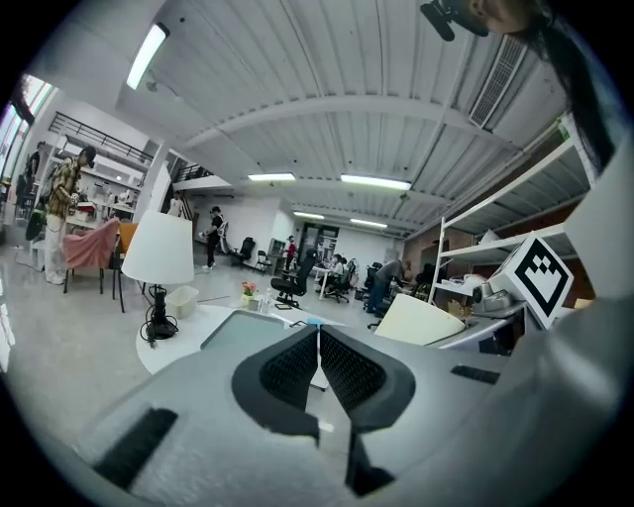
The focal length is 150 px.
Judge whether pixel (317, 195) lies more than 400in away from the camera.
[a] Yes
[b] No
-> [b] No
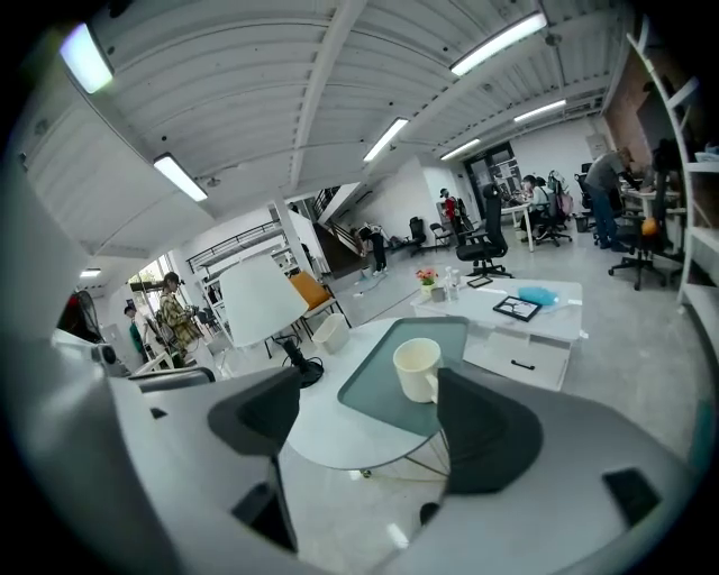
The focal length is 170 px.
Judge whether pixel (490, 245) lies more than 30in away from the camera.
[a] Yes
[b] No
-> [a] Yes
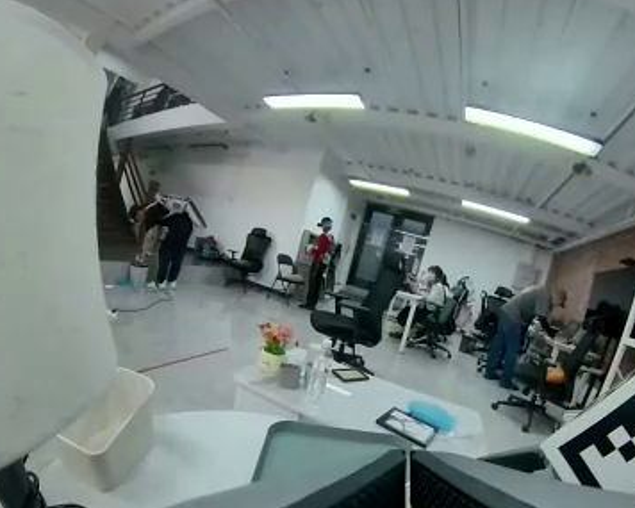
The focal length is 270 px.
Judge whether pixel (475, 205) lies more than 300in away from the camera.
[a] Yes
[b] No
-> [b] No
